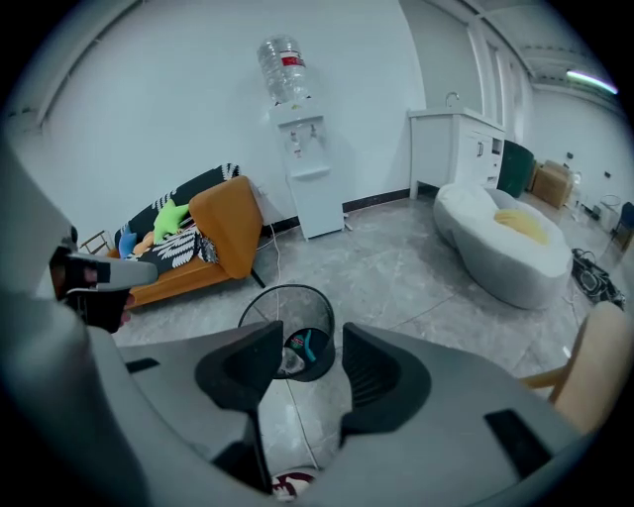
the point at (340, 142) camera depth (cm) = 94
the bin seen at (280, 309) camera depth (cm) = 43
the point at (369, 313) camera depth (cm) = 53
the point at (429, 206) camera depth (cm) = 109
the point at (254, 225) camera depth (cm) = 88
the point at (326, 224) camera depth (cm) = 99
